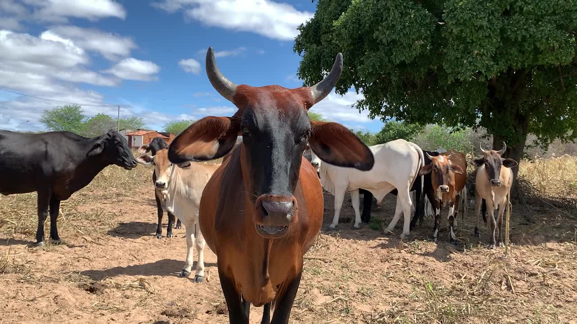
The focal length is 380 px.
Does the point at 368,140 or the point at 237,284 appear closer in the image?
the point at 237,284

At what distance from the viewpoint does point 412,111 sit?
1002 centimetres

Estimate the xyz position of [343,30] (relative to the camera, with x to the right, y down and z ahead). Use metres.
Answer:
(1.44, -3.44, 9.79)

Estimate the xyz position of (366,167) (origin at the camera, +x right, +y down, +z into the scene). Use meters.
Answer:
(0.54, 0.04, 2.62)

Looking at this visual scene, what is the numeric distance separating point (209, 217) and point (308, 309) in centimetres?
200

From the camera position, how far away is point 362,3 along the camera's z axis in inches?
381

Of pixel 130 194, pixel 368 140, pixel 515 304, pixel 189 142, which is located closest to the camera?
pixel 189 142

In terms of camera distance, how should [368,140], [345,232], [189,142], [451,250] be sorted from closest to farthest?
[189,142] < [451,250] < [345,232] < [368,140]

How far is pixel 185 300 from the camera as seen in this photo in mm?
4789

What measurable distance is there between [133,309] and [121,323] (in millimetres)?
395

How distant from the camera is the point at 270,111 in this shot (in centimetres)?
222

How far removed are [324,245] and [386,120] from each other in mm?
5306

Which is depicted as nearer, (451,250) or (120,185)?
(451,250)

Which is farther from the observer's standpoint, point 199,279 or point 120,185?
point 120,185

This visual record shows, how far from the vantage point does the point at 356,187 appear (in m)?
9.44

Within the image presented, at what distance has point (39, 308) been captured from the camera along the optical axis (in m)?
4.18

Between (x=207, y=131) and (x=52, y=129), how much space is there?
2780 inches

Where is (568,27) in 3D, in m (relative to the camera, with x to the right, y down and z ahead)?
(5.71, -2.76, 7.67)

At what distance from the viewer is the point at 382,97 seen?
1066cm

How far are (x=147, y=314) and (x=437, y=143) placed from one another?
3371 centimetres

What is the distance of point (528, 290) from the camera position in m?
5.14

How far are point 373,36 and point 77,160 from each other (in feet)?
23.4

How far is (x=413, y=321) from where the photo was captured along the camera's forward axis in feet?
13.9
